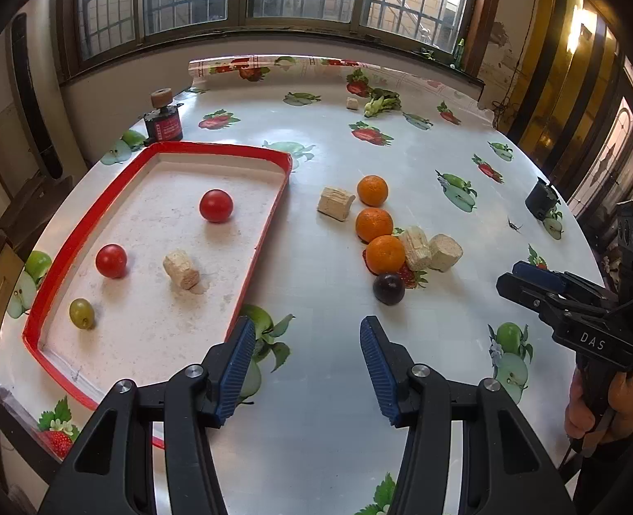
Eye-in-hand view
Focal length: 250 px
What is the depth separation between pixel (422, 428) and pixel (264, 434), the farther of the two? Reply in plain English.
I'd say 3.4 inches.
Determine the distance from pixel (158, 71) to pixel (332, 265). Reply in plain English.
Somewhere around 62.8 inches.
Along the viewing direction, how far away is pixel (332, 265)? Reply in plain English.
Looks like 8.9 inches.
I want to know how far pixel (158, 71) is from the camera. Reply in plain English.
Looks like 37.2 inches.
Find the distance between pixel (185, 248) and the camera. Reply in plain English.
Depth: 8.4 inches.
